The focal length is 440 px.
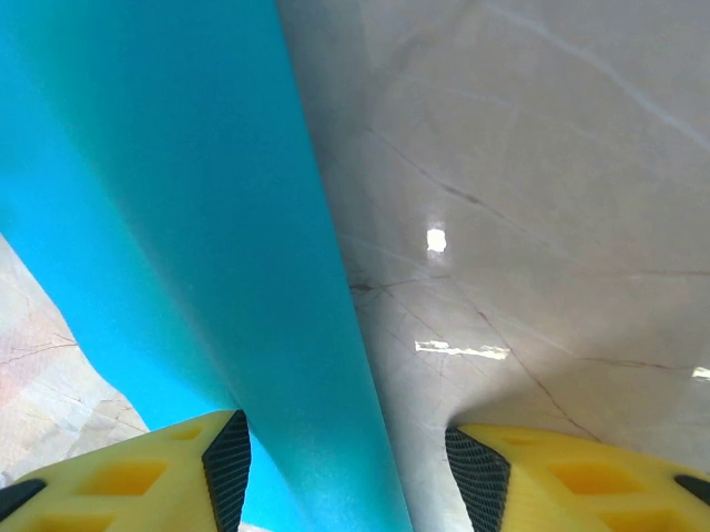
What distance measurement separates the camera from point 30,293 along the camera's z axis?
110mm

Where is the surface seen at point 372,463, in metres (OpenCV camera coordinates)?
(0.005, 0.042, 0.093)

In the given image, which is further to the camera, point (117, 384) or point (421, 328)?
point (117, 384)

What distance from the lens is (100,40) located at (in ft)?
0.169

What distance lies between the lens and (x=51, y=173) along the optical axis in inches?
3.03

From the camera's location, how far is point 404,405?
0.288 feet

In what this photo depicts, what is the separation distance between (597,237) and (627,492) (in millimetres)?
37

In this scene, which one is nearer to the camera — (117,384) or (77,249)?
(77,249)

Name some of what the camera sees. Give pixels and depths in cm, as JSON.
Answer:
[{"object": "paper", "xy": [166, 200], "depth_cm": 6.2}]

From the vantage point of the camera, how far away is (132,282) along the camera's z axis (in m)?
0.087

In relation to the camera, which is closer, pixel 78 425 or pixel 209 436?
pixel 209 436

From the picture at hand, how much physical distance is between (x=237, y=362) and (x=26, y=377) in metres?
0.118

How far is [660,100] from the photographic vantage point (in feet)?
0.140

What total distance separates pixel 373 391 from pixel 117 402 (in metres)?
0.096

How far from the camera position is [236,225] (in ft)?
0.203

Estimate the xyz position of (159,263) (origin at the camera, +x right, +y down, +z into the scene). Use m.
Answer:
(-0.032, -0.001, 0.073)

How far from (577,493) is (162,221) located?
0.238 ft

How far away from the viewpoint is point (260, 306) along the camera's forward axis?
0.069 meters
